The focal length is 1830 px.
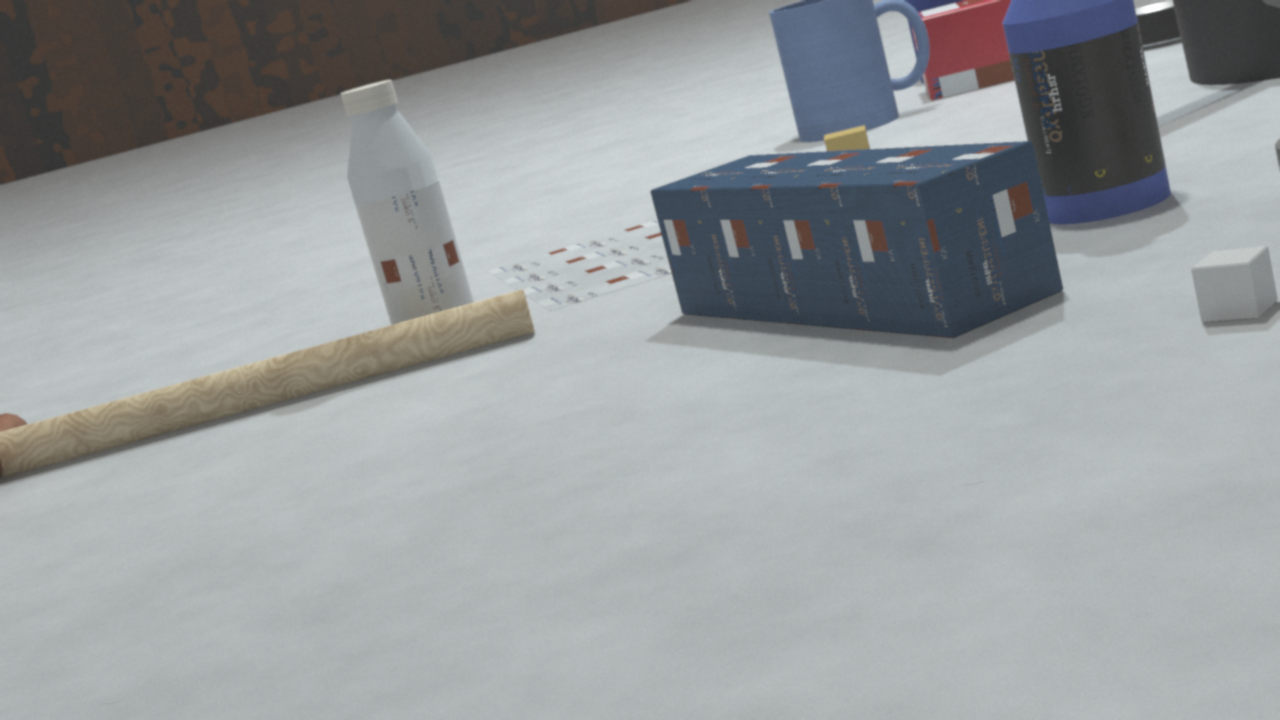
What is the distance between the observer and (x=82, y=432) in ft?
3.30

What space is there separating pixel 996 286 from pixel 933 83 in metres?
0.77

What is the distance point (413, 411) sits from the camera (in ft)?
3.01

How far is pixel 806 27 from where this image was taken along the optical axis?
1.45 metres

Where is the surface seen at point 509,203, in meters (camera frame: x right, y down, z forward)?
(-0.115, -0.137, 1.605)

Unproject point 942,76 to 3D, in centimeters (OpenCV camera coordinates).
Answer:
(25.3, -23.7, 152.8)

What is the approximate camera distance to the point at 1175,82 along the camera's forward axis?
129.6 centimetres

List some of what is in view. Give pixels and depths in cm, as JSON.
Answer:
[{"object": "box", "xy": [863, 238], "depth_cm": 81.3}, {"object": "block", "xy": [847, 140], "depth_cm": 135.2}]

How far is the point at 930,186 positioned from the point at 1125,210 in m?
0.20

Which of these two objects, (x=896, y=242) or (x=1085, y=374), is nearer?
(x=1085, y=374)

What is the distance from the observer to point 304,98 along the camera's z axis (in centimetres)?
440.5

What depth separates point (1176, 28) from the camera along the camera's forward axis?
147.9 centimetres

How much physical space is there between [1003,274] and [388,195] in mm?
389

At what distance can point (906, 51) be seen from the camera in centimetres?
197.4

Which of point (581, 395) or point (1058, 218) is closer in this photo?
point (581, 395)

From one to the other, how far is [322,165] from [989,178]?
6.044 feet

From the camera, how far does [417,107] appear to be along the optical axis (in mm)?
3194
